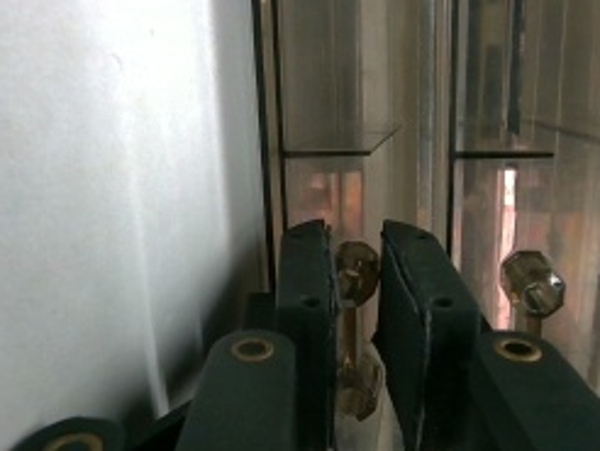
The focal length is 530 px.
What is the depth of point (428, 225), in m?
0.095
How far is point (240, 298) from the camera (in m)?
0.091
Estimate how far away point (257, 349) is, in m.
0.064
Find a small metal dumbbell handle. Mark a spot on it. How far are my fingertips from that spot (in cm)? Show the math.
Where the fingertips would meet: pixel (350, 262), depth ≈ 11.2 cm
Small metal dumbbell handle: pixel (530, 279), depth ≈ 9.5 cm
Ahead = object depth − fingertip depth = 9.5 − 11.2 = -1.7 cm
Right of the fingertips ≈ 3.1 cm
Down from the fingertips ≈ 0.2 cm
Total distance = √(ahead² + right² + down²) = √((-1.7)² + 3.1² + 0.2²) = 3.5 cm
